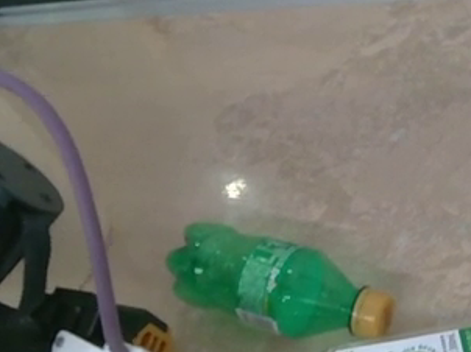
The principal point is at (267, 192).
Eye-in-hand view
Query: Express the location of the bottle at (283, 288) relative to the camera as a 3D vector in m, with the axes being x right, y down, z forward.
Result: (0.010, 0.061, 0.388)
